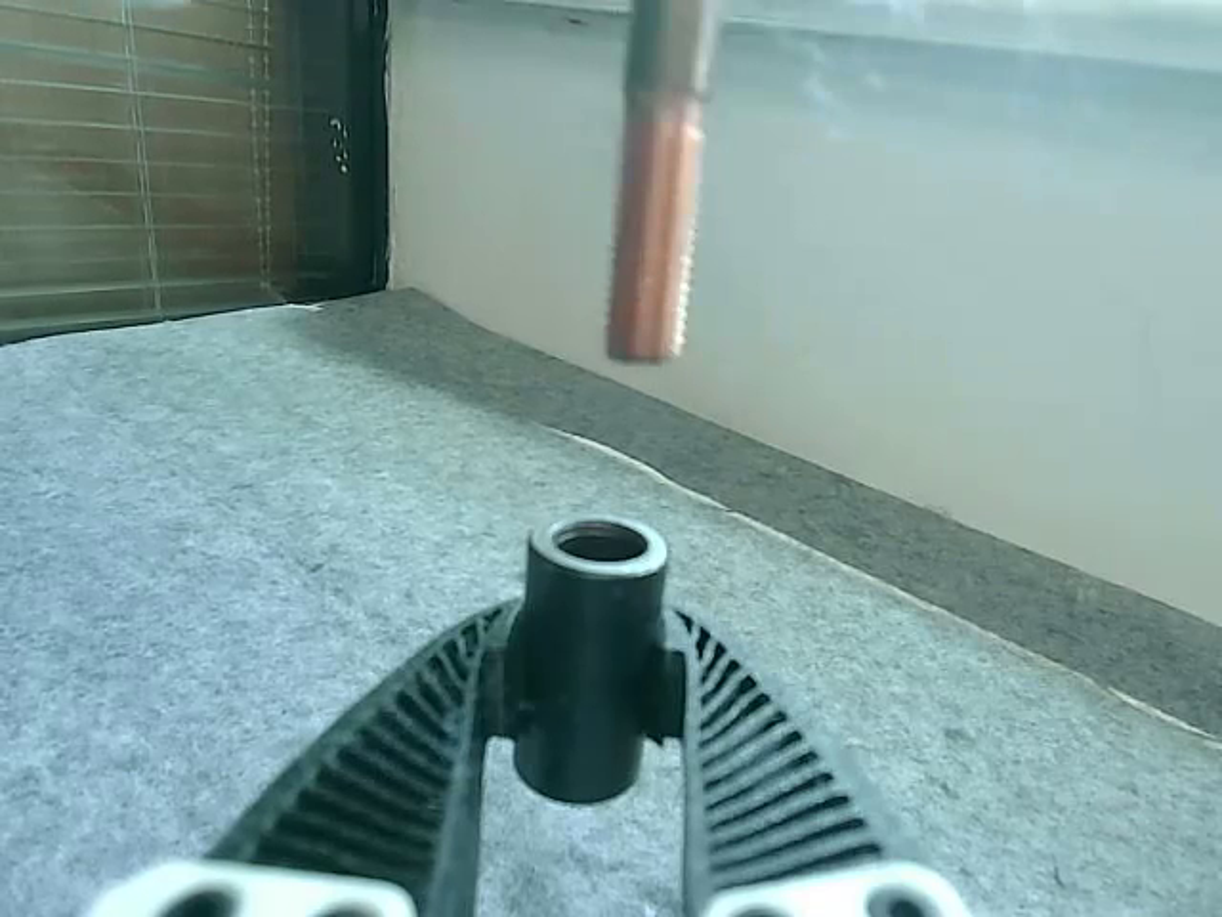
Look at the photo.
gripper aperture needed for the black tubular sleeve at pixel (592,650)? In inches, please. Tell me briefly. About 0.8 inches across.
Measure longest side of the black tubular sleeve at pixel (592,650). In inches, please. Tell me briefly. Probably 1.6 inches.
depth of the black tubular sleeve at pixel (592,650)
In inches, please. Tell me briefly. Approximately 4.4 inches.
